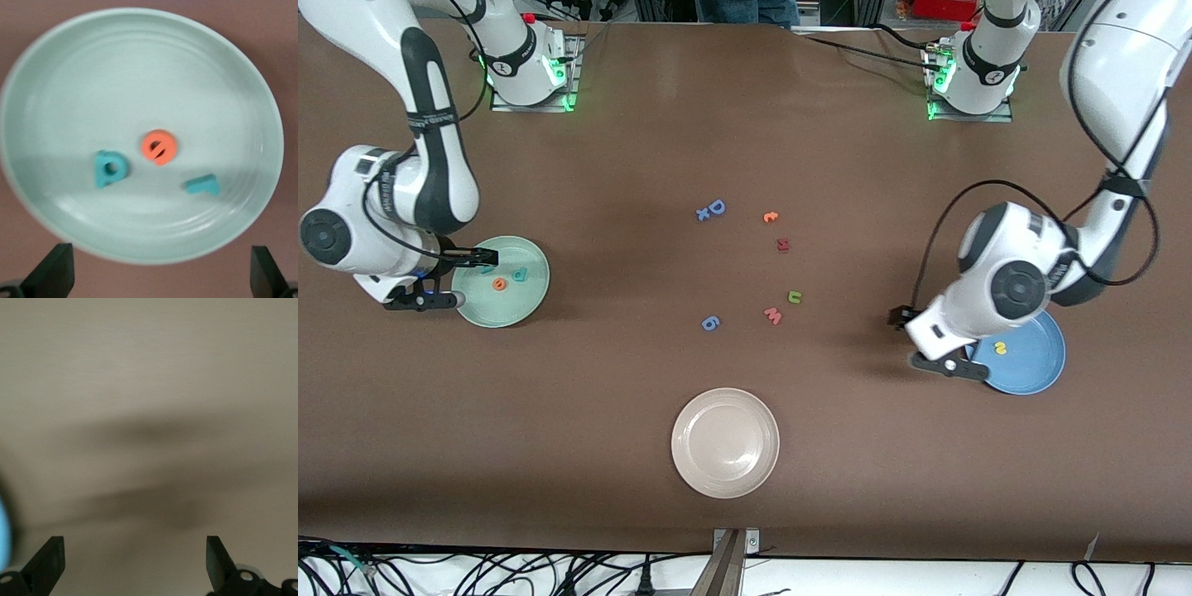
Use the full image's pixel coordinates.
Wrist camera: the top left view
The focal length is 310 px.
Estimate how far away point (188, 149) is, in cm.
23.4
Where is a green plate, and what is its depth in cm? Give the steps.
Position in the image: (32, 100)
Endpoints: (1, 93), (277, 179)
Apparent size = √((277 − 1)² + (179 − 93)²) = 289 px
Physical size ≈ 19.7 cm
Depth = focal length × physical size ÷ apparent size = 310 × 19.7 ÷ 289 = 21.1 cm
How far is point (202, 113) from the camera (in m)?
0.221
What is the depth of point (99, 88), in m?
0.216
